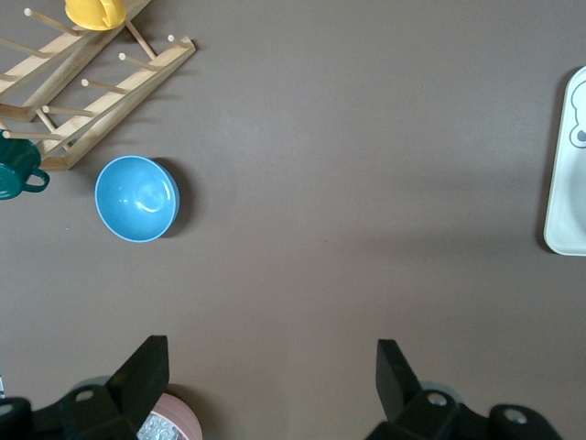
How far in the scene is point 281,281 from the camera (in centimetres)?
59.5

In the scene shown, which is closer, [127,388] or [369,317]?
[127,388]

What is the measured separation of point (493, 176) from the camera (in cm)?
52.3

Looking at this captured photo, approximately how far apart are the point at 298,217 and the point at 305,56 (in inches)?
9.63

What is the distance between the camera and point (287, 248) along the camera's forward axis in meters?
0.584

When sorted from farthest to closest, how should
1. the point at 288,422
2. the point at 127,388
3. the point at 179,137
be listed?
the point at 288,422 → the point at 179,137 → the point at 127,388

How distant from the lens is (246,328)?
61.9 cm

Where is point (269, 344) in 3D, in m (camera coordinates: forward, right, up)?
(0.618, -0.046, -0.209)

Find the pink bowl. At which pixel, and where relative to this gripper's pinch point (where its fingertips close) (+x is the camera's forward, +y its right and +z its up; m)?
(174,417), offset (0.416, -0.190, -0.257)

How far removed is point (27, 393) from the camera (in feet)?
2.317

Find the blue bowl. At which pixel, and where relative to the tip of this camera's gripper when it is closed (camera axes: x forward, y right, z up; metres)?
(136,197), offset (0.421, -0.253, 0.106)

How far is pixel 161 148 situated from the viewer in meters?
0.582

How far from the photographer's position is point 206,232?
59.7 cm

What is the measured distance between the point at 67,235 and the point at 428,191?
62.5cm

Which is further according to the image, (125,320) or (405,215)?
(125,320)

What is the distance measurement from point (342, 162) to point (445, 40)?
222 millimetres

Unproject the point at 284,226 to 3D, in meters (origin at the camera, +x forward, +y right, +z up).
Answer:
(0.578, -0.019, -0.005)

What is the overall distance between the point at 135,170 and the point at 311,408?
0.506 m

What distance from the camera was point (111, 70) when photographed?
1.871 feet
